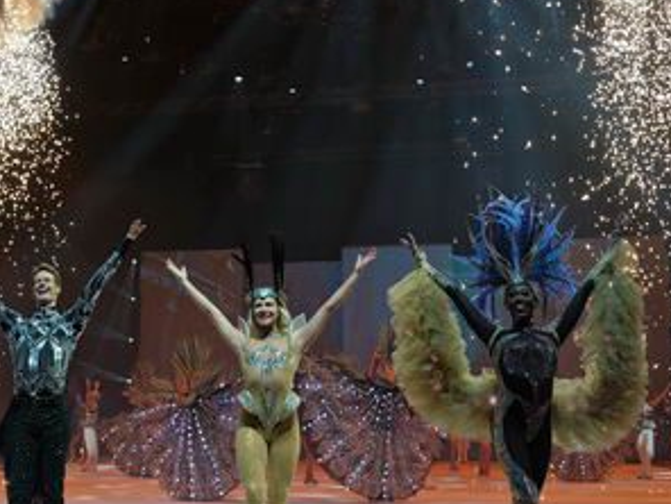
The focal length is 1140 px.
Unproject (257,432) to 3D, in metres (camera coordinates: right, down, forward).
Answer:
(-0.39, 0.89, 5.61)

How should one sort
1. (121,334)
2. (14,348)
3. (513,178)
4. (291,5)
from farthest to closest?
(121,334) → (513,178) → (291,5) → (14,348)

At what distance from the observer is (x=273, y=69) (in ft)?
54.0

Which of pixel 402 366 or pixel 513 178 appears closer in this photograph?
pixel 402 366

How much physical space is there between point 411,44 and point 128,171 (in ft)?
17.6

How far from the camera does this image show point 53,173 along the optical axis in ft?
61.3

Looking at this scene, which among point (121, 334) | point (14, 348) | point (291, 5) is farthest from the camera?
point (121, 334)

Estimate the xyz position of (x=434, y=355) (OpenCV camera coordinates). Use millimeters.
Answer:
(499, 525, 5830)

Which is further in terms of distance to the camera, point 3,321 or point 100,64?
point 100,64

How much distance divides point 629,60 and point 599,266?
35.7 ft

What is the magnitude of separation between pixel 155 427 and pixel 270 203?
263 inches

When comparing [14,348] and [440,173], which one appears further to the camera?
[440,173]

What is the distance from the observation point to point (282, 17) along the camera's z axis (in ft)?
49.0

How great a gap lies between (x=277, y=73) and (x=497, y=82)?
319 centimetres

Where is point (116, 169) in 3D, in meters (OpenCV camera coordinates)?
(-3.60, -1.36, 18.62)

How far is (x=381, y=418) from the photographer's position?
12.3 m

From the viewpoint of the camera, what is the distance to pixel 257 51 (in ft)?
52.6

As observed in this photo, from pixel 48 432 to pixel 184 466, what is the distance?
714 cm

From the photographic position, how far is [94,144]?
722 inches

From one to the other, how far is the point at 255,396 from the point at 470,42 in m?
11.1

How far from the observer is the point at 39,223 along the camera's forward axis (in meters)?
19.3

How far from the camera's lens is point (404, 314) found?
19.4ft

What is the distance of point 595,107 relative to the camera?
1683 centimetres
